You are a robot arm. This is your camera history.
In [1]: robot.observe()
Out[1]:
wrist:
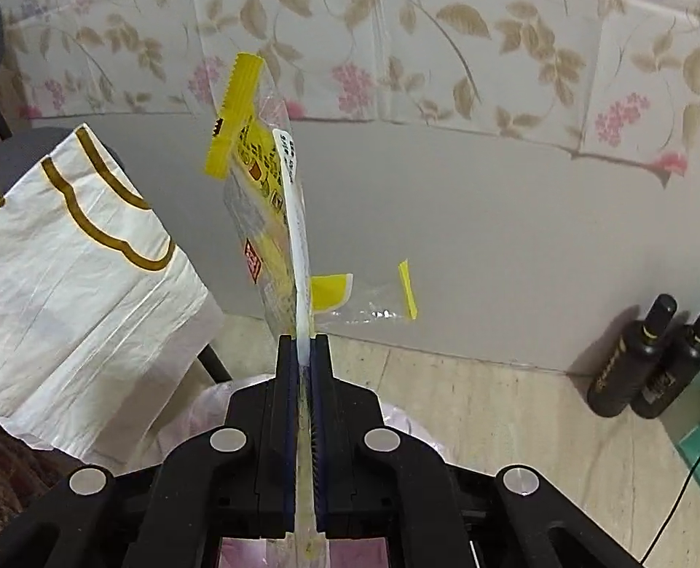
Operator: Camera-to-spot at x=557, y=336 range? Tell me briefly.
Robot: Close to 26.1 inches.
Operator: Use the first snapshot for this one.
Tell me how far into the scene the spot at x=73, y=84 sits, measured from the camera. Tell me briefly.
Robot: The camera is 21.9 inches from the spot at x=73, y=84.
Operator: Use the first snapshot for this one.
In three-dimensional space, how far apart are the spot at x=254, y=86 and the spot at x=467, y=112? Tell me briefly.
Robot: 14.6 inches or so.
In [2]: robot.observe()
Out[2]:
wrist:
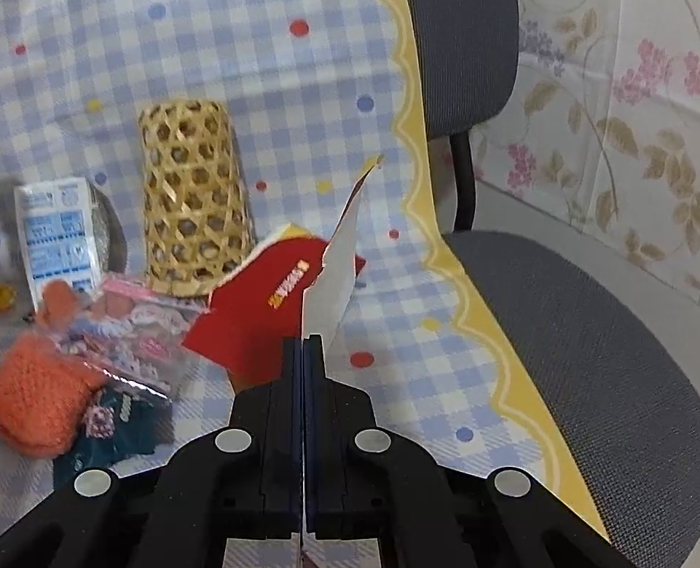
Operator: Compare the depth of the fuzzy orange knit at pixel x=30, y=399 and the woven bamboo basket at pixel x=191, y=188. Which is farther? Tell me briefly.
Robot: The woven bamboo basket is the farther one.
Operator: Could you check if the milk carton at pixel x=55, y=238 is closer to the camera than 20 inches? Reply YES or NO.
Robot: YES
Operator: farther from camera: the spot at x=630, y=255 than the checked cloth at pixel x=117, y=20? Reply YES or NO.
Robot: YES
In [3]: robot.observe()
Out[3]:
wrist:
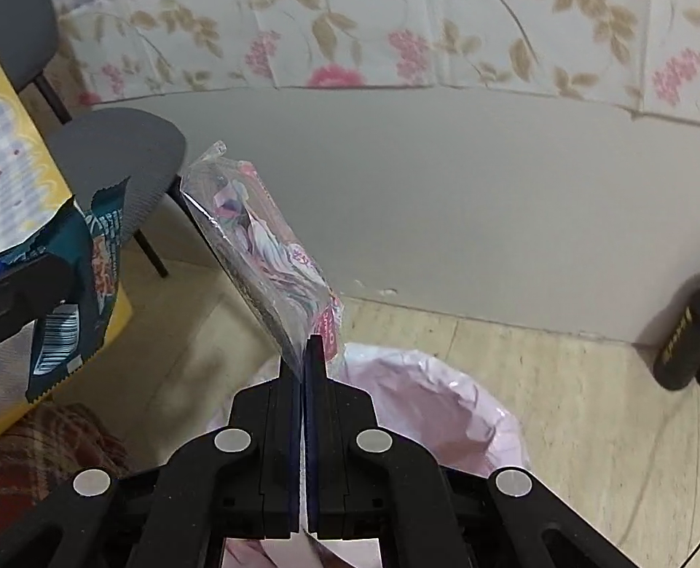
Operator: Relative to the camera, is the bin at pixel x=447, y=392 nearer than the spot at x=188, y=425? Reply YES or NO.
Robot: YES
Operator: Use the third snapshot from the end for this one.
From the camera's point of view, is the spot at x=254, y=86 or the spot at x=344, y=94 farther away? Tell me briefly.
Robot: The spot at x=344, y=94, by depth.
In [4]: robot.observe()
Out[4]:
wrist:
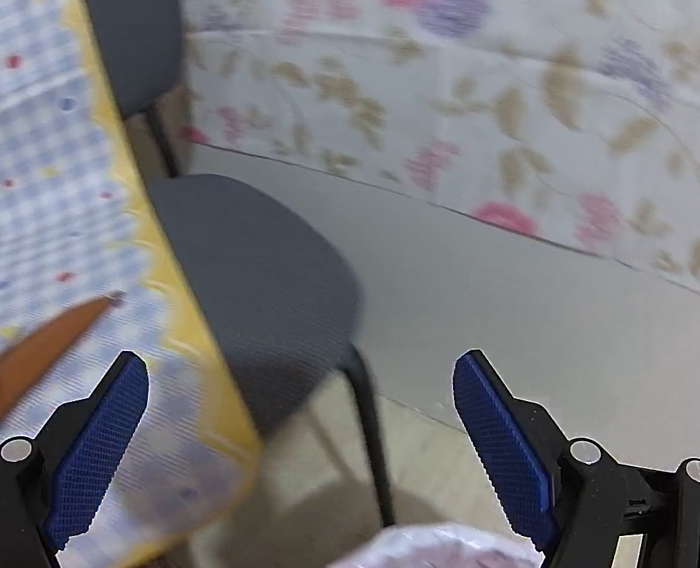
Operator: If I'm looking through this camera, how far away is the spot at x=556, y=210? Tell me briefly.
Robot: Looks like 17.0 inches.
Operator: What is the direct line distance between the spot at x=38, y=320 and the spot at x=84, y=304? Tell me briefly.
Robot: Around 1.7 inches.
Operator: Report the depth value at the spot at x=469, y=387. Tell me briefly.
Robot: I'd estimate 4.2 inches.
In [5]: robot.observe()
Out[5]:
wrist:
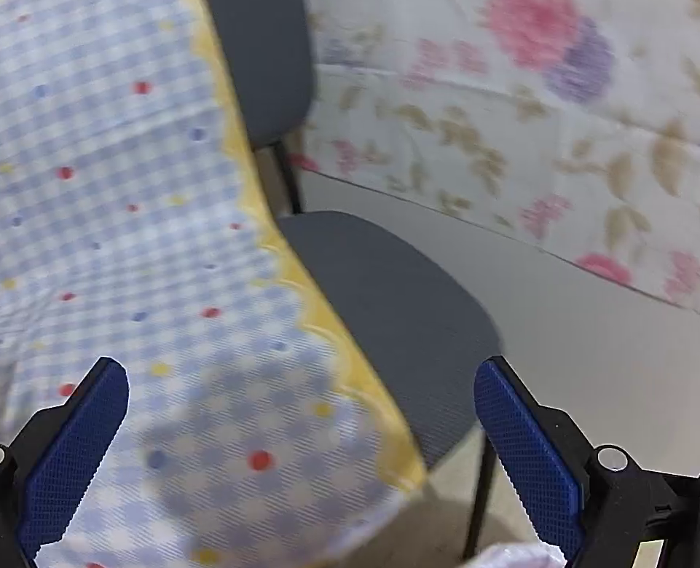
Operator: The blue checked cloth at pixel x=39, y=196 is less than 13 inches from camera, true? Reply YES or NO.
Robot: NO
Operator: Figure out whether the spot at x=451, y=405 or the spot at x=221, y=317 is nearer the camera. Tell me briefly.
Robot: That's the spot at x=451, y=405.
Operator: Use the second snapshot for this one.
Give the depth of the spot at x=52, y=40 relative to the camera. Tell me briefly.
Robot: Roughly 10.8 inches.
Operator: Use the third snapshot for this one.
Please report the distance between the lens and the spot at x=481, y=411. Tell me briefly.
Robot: Estimated at 14.0 inches.
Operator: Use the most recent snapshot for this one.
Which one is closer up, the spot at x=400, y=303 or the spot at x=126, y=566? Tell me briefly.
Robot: I'd say the spot at x=126, y=566.
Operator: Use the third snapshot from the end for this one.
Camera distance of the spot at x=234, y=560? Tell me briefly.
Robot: The camera is 12.8 inches from the spot at x=234, y=560.
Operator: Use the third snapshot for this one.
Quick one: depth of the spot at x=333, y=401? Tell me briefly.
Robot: About 3.9 inches from the camera.
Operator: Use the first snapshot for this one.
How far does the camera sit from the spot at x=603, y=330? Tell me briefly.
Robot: I'd say 24.8 inches.
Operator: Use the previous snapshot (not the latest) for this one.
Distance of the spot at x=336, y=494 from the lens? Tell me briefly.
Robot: Approximately 26.2 inches.
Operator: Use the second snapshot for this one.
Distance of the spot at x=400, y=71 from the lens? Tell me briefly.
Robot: The camera is 13.9 inches from the spot at x=400, y=71.
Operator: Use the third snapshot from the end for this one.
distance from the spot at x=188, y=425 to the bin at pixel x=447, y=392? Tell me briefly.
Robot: About 20.3 inches apart.
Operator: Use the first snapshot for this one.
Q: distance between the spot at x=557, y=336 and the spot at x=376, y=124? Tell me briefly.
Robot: Around 17.2 inches, point to point.
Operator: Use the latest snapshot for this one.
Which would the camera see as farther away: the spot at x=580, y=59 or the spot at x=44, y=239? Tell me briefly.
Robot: The spot at x=44, y=239 is deeper.
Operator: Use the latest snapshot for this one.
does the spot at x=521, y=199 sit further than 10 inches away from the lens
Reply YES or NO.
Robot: YES
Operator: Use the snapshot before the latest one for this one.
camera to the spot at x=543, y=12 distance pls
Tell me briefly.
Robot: Approximately 12.7 inches.
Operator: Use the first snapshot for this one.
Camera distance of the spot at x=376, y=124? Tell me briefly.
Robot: Somewhere near 19.8 inches.
